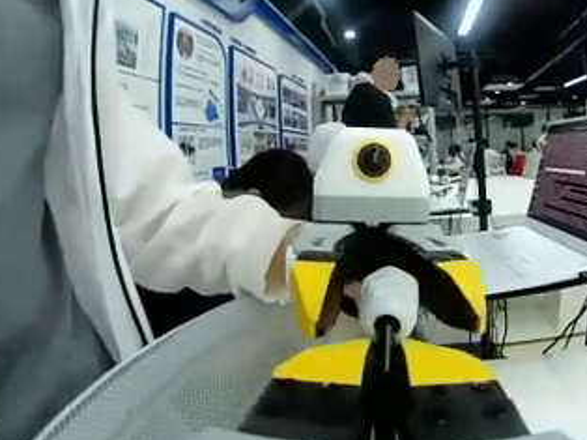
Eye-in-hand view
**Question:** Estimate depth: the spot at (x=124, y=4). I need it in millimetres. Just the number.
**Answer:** 1614

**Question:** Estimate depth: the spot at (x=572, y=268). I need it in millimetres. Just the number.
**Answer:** 480

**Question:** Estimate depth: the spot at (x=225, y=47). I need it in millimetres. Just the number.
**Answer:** 2540

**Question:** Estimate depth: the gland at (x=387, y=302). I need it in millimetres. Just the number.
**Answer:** 128

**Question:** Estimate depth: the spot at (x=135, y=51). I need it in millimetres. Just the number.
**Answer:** 1730

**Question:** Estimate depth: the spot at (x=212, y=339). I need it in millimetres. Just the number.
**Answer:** 299

